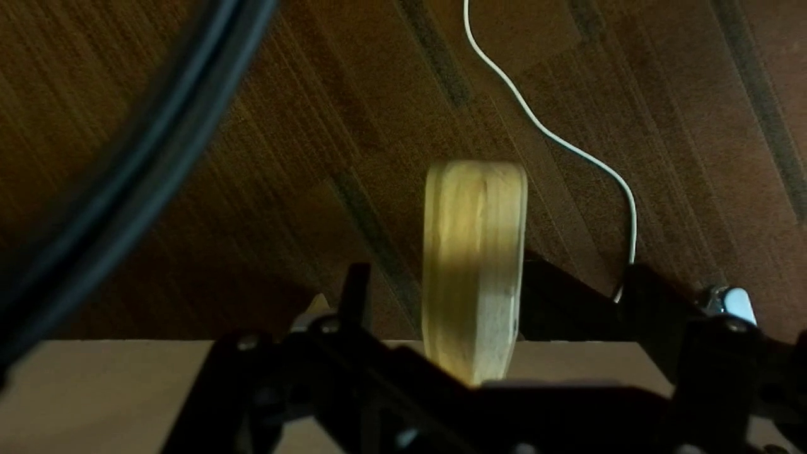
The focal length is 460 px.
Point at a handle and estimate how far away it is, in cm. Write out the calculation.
Pixel: (474, 271)
Edge pixels: (422, 270), (522, 275)
Size in the image = sqrt((522 - 422)^2 + (275 - 270)^2) = 100 px
True size ≈ 3.5 cm
Depth = focal length * true size / size in the image = 460 * 3.5 / 100 = 16.1 cm
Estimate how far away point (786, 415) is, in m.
0.114
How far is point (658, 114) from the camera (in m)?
1.026
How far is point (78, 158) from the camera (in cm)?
92.6
